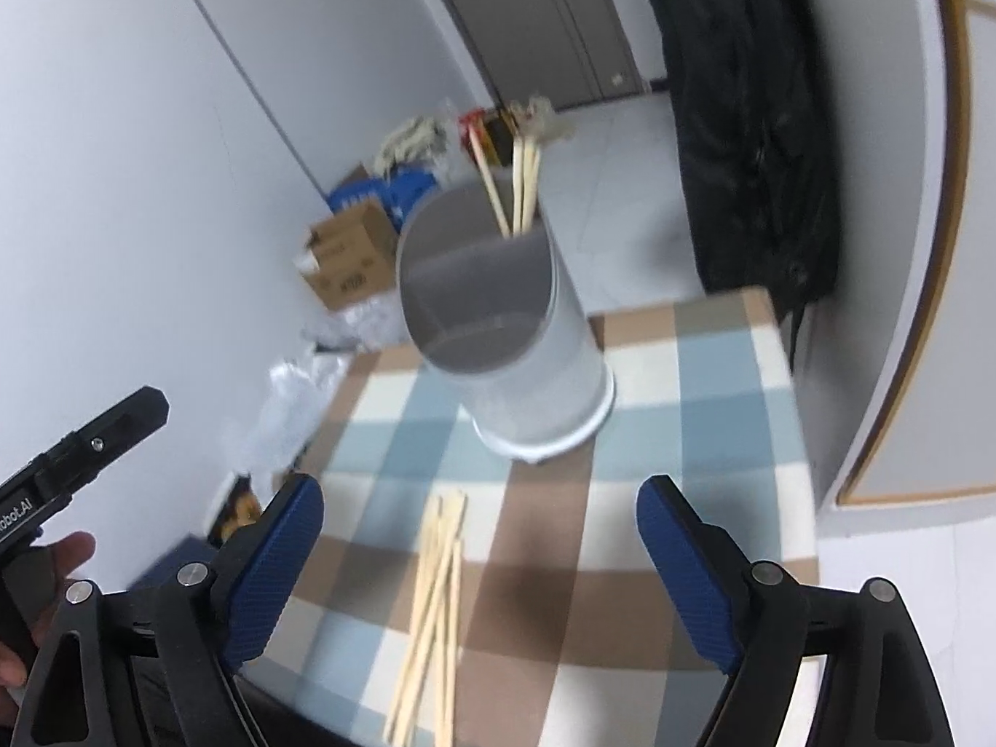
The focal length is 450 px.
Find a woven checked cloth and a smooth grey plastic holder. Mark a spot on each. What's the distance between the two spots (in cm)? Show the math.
Woven checked cloth: at (585, 686), depth ≈ 19.5 cm
Smooth grey plastic holder: at (524, 374), depth ≈ 25.8 cm
Offset across the image ≈ 17.6 cm
Depth offset = 25.8 − 19.5 = 6.3 cm
Straight-line distance = √(offset across the image² + depth offset²) = √(17.6² + 6.3²) = 18.7 cm
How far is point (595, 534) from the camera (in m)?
0.263
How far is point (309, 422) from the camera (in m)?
0.966
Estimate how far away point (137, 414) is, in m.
0.139
